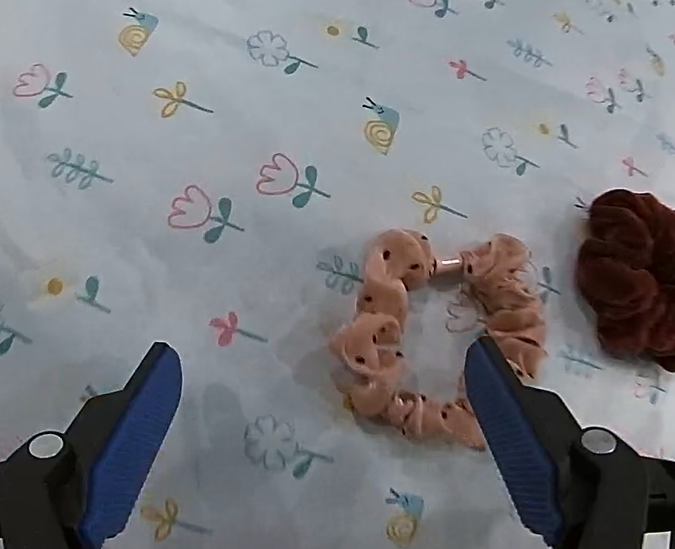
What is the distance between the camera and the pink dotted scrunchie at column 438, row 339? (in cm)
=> I'd estimate 15.9 cm.
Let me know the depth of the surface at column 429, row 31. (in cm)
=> About 18.3 cm from the camera.
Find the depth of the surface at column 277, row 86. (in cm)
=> Around 16.1 cm.
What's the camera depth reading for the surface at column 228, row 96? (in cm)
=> Depth: 15.6 cm.
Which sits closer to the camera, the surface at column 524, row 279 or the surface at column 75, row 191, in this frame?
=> It's the surface at column 75, row 191.
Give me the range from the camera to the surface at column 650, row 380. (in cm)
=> Its depth is about 18.0 cm.
